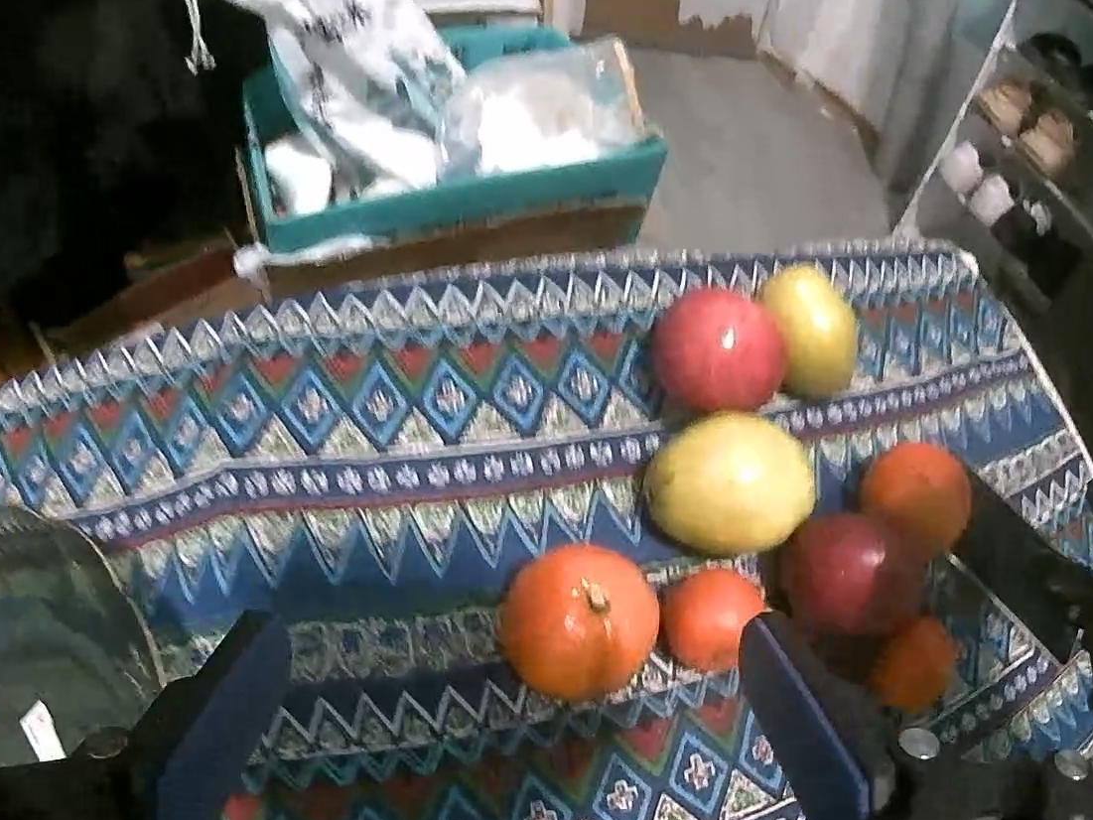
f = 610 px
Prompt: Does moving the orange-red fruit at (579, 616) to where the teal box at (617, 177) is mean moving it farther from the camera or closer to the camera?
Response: Farther

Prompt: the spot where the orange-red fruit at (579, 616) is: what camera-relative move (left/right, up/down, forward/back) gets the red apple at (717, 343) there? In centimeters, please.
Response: Left 7.3 cm, down 11.1 cm, back 6.1 cm

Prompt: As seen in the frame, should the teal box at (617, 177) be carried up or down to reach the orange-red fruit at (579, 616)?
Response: Down

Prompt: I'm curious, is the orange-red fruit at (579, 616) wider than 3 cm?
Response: Yes

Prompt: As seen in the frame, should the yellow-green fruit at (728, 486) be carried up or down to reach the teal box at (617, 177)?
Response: Up

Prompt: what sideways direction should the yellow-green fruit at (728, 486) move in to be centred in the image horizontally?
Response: Left

